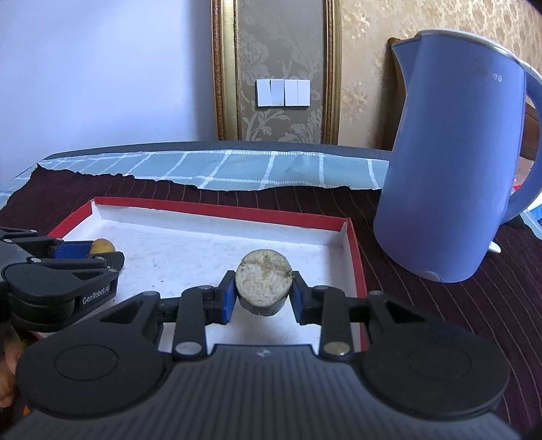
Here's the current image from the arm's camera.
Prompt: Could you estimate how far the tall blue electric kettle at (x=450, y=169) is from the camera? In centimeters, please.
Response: 16.5

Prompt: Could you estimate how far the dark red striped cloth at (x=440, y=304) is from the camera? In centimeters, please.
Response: 17.9

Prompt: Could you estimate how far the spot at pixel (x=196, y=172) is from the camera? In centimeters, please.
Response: 43.1

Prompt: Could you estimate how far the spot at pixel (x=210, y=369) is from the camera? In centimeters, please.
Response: 4.9

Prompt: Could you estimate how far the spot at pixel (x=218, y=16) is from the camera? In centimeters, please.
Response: 56.7

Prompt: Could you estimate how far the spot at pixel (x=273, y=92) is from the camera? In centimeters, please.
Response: 73.2

